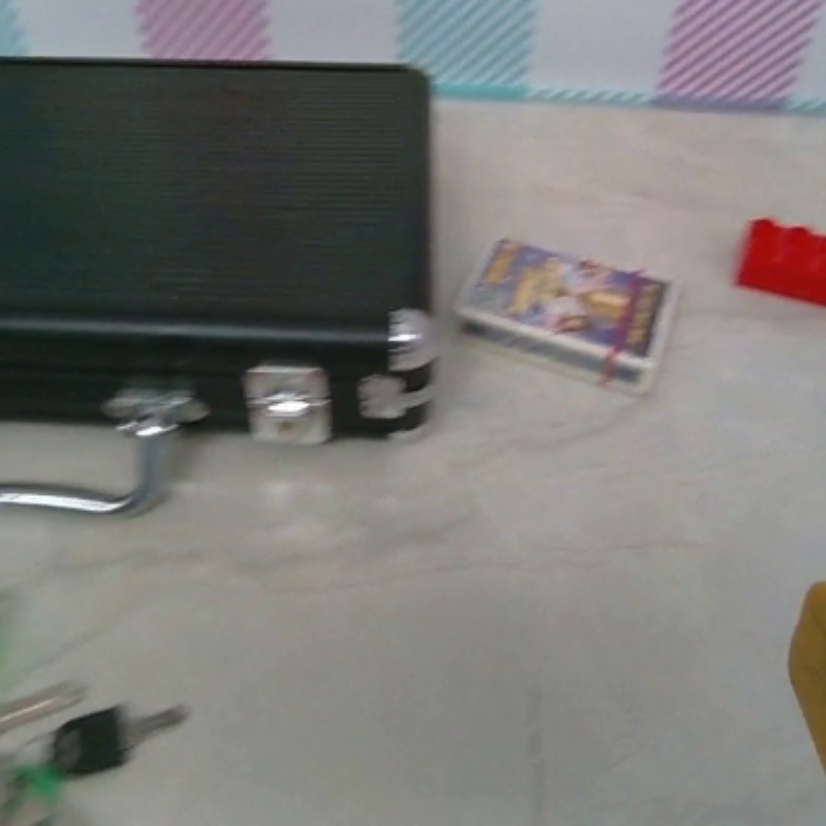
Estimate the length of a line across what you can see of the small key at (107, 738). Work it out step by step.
True size ≈ 4.2 cm
Endpoints: (51, 757), (188, 712)
Size in the image = sqrt((188 - 51)^2 + (757 - 712)^2) = 144 px
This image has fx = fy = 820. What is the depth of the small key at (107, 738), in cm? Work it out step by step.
Distance from the camera = focal length * true size / size in the image = 820 * 4.2 / 144 = 23.9 cm
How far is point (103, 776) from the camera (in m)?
0.243
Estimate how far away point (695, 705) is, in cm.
25.7
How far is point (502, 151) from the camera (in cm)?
48.3
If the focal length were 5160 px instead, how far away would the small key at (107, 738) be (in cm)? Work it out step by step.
Distance from the camera = focal length * true size / size in the image = 5160 * 4.2 / 144 = 150.5 cm
